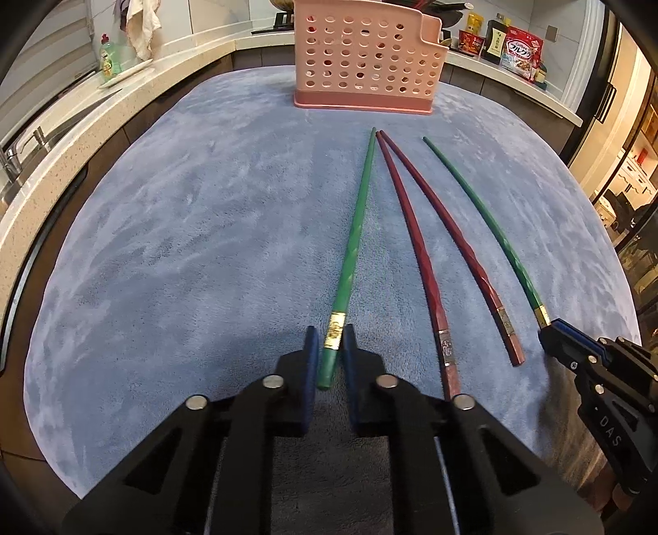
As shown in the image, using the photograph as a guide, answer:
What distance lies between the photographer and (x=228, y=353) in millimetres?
117

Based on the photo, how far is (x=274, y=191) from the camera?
0.18 m

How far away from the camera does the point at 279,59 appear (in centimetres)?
56.9

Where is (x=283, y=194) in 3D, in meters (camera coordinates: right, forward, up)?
(-0.033, 0.177, 0.053)

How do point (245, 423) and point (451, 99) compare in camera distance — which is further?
point (451, 99)

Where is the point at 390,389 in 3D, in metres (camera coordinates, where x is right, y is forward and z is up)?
(0.019, 0.072, -0.039)

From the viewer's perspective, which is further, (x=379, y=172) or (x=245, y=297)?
(x=379, y=172)

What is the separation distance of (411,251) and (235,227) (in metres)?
0.12

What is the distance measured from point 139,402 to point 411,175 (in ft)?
0.83

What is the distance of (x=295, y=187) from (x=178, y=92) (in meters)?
0.45

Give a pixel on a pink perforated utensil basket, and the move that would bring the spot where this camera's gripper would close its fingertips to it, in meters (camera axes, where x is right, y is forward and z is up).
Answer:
(365, 57), offset (0.040, 0.077, 0.267)

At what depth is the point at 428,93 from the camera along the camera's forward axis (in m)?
0.26

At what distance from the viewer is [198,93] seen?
31.7 centimetres

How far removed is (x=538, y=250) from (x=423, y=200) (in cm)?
11.8

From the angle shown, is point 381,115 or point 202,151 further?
point 381,115

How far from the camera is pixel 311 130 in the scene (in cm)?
22.8

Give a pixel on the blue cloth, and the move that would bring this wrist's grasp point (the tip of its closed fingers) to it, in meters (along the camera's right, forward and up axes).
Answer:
[185,226], offset (-0.103, 0.027, 0.063)

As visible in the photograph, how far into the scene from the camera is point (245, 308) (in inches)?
5.14

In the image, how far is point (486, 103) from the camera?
0.37 meters
